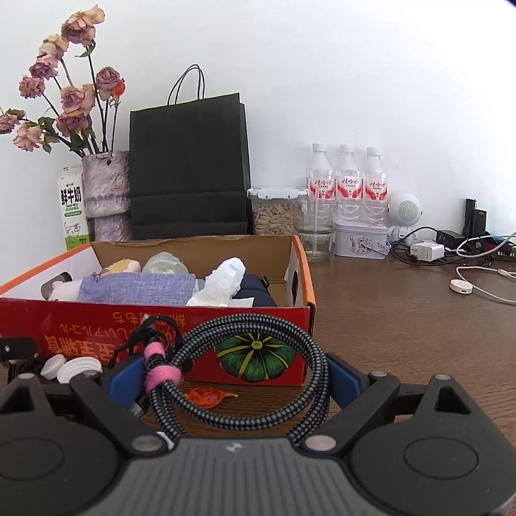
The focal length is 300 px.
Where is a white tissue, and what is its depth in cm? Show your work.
Position in the image: (222, 285)
Opposite edges: (206, 277), (232, 296)
Span in pixels = √((232 − 206)² + (296 − 277)²) = 32 px
Real span ≈ 3.1 cm
Distance from the camera = focal length × real span / span in pixels = 300 × 3.1 / 32 = 29.1 cm
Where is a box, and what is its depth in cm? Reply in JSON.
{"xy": [61, 326], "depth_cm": 23.1}
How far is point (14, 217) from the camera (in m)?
0.806
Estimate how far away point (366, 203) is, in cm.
58.6
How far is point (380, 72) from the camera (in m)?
0.506
